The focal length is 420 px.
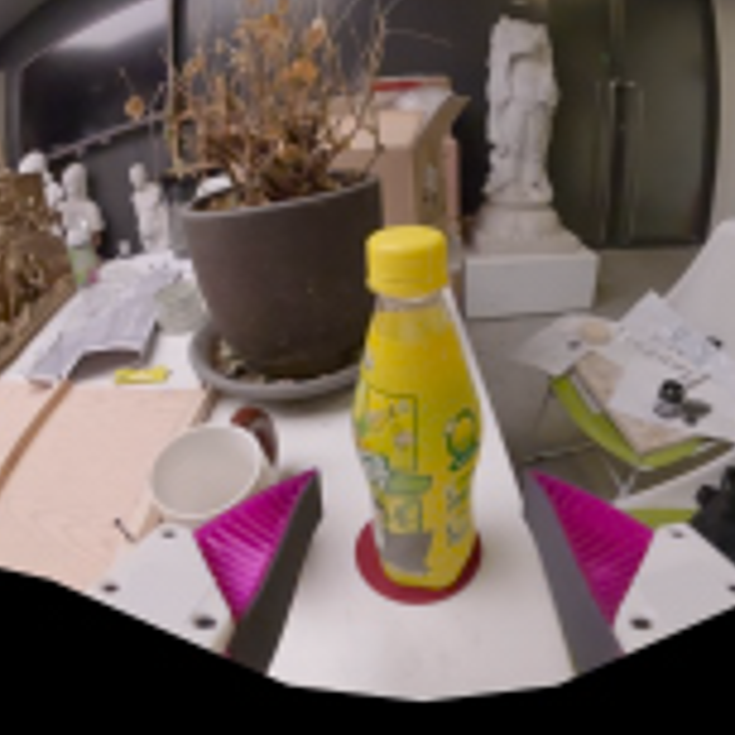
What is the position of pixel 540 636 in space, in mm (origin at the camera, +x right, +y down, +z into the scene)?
(102, 178, 212)

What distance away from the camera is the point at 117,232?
8.033 feet

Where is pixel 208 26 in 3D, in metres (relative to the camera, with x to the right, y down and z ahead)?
(-1.064, -1.978, 1.749)

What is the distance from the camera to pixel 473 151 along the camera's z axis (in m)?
2.31

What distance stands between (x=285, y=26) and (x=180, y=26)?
2.41 meters

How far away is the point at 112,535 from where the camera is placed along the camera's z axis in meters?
0.30

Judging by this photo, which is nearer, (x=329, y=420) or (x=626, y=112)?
(x=329, y=420)

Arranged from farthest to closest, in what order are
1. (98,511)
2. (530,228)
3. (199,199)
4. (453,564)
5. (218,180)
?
(530,228)
(218,180)
(199,199)
(98,511)
(453,564)

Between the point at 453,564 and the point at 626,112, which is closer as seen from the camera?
the point at 453,564

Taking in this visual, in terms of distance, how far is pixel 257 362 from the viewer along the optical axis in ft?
1.49

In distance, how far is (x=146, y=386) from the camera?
49.6cm

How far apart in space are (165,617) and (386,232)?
0.15m

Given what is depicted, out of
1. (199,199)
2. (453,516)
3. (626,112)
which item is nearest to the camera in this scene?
(453,516)

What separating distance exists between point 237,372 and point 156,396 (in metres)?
0.11

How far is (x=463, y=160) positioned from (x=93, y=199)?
8.414 ft

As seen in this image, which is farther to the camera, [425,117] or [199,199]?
[425,117]

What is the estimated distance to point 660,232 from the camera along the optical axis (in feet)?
8.88

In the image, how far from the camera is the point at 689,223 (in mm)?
2649

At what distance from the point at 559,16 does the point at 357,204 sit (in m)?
2.86

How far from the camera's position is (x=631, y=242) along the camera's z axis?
9.049 ft

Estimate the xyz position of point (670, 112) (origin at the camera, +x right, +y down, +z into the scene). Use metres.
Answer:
(2.276, -1.916, 2.129)

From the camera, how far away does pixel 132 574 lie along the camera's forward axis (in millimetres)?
83

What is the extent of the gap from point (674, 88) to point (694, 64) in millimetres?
372
